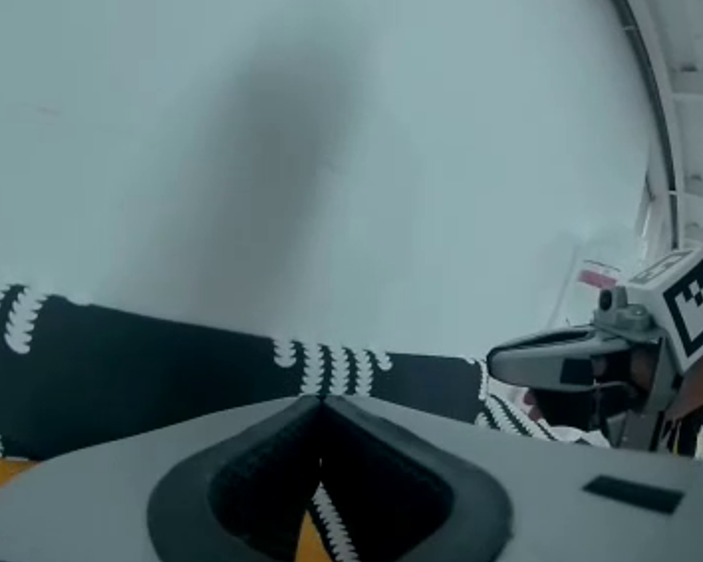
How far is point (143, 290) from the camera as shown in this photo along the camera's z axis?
1.400 feet

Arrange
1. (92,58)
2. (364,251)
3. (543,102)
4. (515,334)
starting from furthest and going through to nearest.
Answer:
(515,334)
(543,102)
(364,251)
(92,58)

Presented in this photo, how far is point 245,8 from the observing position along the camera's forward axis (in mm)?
354

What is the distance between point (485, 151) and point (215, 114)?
2.184 feet

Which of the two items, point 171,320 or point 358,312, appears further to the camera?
point 358,312

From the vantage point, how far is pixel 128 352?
0.395 meters

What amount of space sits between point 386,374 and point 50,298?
0.684 m

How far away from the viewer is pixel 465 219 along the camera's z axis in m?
0.757

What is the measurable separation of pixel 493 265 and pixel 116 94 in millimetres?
989

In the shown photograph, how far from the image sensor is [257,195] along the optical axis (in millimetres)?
477

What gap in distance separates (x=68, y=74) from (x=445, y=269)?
2.854 ft

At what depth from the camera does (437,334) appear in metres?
0.842

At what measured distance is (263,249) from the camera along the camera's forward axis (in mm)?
514

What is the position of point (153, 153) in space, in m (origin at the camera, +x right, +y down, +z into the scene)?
(-0.298, -0.189, 0.369)

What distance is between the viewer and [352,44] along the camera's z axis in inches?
18.32

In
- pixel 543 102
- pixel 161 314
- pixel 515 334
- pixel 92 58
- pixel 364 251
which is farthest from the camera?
pixel 515 334

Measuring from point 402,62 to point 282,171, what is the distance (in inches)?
13.91

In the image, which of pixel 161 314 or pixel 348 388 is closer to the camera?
pixel 161 314

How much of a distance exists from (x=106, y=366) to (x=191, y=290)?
18.6cm

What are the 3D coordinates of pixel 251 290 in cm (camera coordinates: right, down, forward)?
(-18.2, 2.0, 52.7)

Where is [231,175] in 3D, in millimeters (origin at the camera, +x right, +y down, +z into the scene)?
(-195, -171, 444)

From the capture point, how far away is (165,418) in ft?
1.396

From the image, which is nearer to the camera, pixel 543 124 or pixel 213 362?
pixel 213 362
